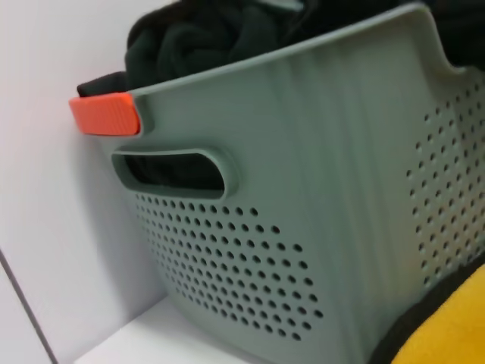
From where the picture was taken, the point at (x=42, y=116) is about 38.4 cm away.
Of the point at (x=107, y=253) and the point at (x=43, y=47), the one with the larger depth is the point at (x=107, y=253).
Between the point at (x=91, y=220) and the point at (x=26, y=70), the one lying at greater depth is the point at (x=91, y=220).
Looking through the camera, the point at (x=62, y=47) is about 38.8 cm away.
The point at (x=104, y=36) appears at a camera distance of 41.3 cm.
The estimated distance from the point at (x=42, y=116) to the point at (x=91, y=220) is 10.2 cm.
